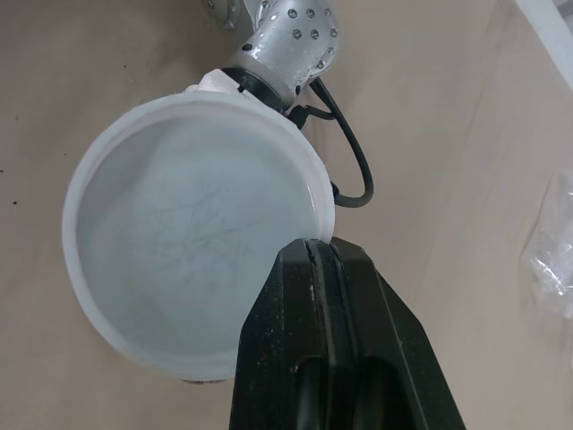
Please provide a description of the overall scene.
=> A round, white, shallow object with a raised rim is seen from above over a plain beige surface, next to a silver mechanical part with a black cable. Dark gripper fingers extend from the bottom of the view toward the rim. A piece of clear, crinkled plastic is partly visible at the right edge.
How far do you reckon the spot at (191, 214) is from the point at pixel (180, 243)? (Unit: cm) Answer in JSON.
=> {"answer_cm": 0.9}
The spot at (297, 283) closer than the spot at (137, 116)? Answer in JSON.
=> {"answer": true}
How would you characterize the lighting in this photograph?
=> The lighting is soft and rather dim, without harsh shadows.
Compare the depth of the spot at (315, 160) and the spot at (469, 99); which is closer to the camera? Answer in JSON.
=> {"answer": "spot at (315, 160)"}
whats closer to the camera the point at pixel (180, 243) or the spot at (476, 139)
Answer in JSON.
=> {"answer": "point at pixel (180, 243)"}
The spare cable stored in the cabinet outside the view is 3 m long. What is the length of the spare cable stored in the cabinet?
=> The spare cable stored in the cabinet is 3 m long.
